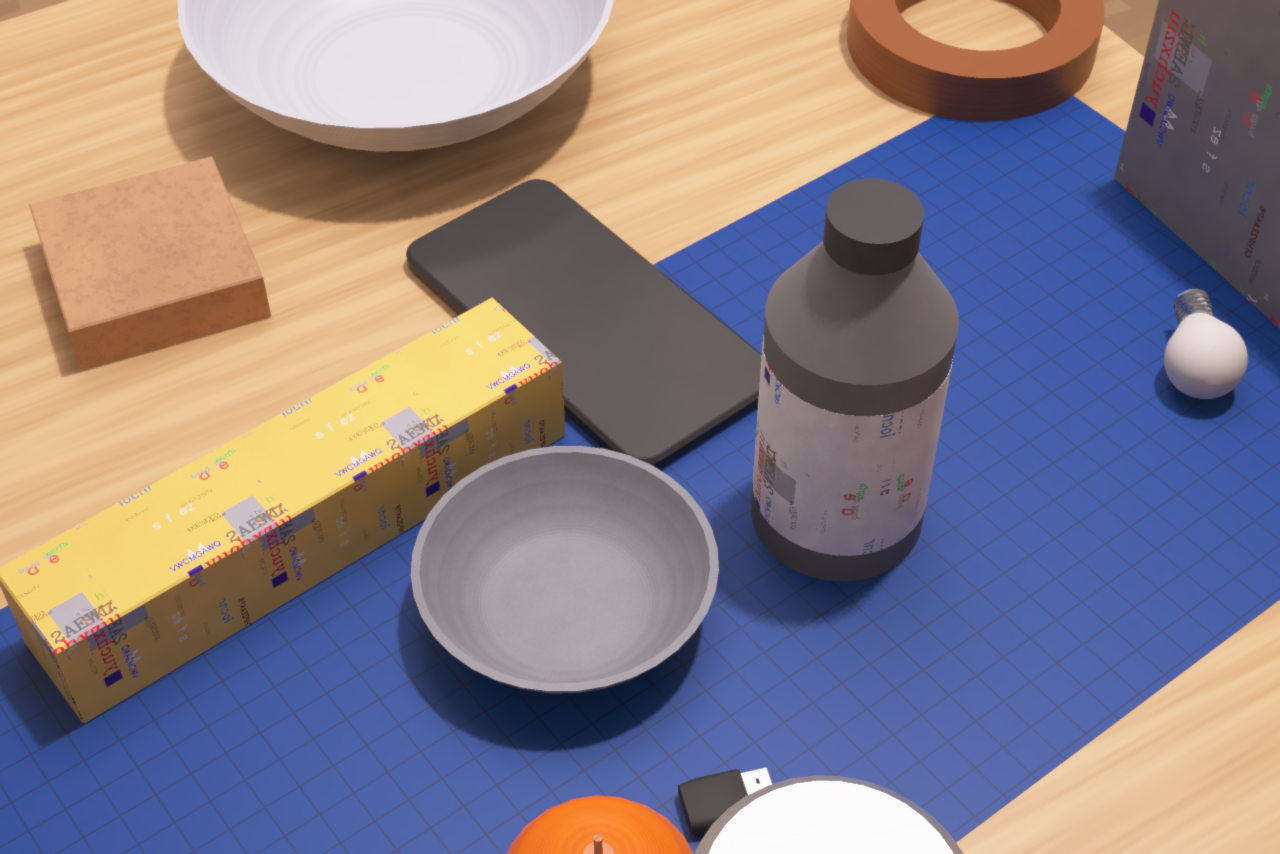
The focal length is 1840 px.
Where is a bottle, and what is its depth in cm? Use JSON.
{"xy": [852, 390], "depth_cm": 58.1}
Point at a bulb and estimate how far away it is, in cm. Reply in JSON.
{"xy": [1203, 350], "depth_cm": 69.3}
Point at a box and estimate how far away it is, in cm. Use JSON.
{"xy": [279, 507], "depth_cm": 62.4}
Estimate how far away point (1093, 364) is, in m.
0.726
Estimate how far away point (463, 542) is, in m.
0.649
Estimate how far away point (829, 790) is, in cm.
47.4
